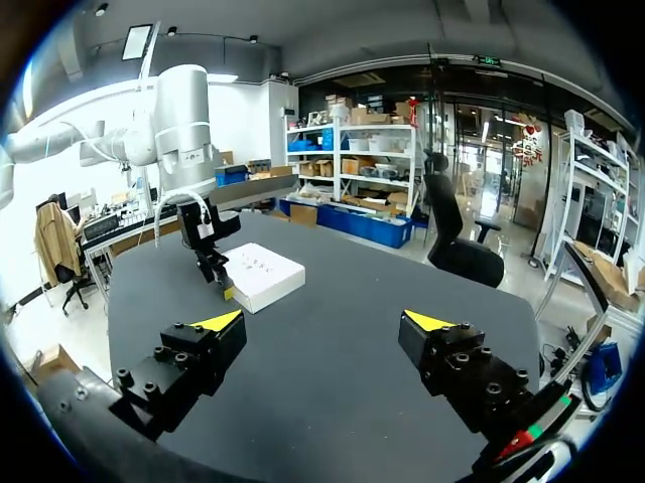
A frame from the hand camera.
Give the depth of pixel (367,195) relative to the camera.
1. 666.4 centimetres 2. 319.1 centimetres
2.
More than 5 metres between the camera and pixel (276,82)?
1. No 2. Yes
1.
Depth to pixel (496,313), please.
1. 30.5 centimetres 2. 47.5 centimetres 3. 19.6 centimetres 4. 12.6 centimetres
1.
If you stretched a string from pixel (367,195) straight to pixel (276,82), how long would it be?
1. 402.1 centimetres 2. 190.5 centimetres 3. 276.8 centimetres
3.
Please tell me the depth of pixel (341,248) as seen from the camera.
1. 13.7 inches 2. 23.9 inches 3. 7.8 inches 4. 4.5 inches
2.
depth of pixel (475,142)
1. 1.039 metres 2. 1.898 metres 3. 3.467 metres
3.
